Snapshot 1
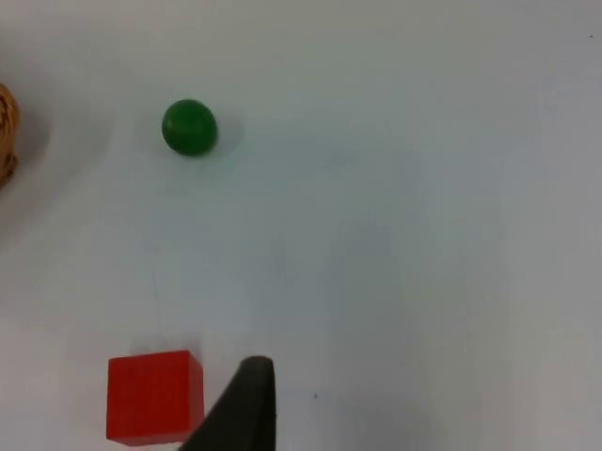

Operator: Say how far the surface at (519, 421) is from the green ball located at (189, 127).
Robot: 31.8 centimetres
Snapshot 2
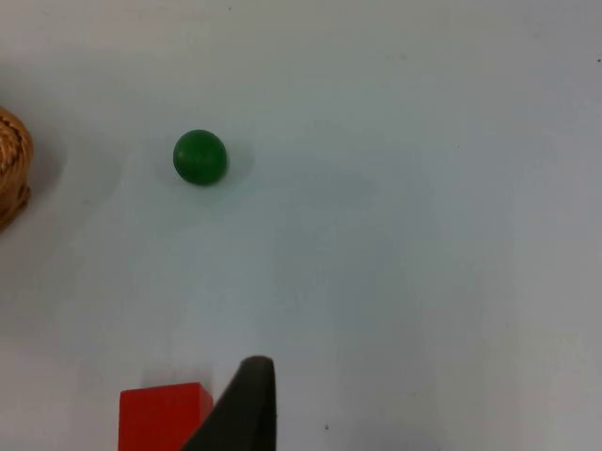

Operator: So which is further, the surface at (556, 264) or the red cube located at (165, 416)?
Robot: the surface at (556, 264)
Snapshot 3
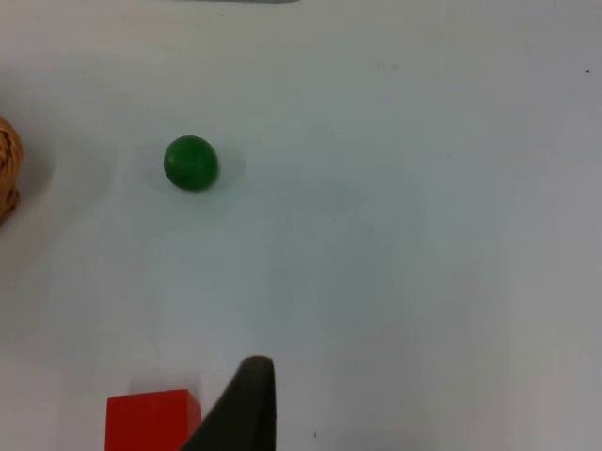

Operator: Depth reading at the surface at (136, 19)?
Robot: 58.3 centimetres
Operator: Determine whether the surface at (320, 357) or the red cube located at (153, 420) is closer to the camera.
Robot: the red cube located at (153, 420)
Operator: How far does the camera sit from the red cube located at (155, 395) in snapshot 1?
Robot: 34.2 centimetres
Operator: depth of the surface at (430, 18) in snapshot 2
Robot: 56.3 centimetres
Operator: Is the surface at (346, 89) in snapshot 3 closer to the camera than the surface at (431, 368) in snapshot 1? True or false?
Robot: false
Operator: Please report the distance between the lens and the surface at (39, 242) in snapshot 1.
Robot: 44.6 centimetres
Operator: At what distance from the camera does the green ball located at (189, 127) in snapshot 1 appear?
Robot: 45.0 centimetres
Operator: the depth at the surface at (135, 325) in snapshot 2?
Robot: 42.7 centimetres
